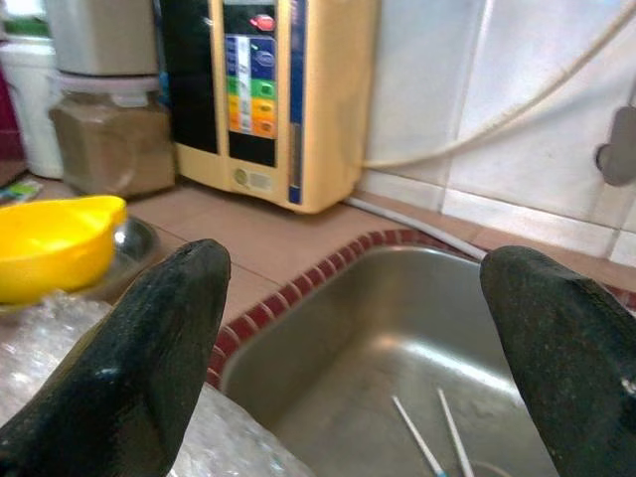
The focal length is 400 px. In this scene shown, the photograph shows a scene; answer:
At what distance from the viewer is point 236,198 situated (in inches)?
20.58

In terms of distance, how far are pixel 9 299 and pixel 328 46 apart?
1.091 feet

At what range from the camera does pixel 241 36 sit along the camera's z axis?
1.329ft

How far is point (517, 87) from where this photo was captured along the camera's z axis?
428mm

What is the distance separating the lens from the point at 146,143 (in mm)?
478

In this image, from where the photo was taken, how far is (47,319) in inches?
8.18

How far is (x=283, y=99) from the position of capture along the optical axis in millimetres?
405

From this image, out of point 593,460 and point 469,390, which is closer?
point 593,460

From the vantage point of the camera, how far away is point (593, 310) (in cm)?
6.7

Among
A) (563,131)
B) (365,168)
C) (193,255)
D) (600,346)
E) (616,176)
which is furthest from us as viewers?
(365,168)

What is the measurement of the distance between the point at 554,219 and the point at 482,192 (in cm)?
8.3

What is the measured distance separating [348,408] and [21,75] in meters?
0.56

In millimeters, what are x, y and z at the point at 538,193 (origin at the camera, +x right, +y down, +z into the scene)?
(253, -47, 449)

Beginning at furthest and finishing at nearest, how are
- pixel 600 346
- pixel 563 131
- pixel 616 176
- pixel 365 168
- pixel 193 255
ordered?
pixel 365 168
pixel 563 131
pixel 616 176
pixel 193 255
pixel 600 346

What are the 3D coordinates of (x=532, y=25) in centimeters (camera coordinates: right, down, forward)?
(22.3, -21.5, 40.5)

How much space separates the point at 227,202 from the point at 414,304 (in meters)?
0.27

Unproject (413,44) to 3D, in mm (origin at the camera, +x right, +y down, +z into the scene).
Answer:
(118, -229, 476)

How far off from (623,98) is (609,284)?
0.18 m

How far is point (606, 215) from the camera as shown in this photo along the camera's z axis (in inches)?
16.47

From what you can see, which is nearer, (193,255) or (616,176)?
(193,255)

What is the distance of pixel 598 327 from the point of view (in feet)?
0.21

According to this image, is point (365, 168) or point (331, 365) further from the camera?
point (365, 168)

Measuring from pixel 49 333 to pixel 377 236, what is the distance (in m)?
0.33
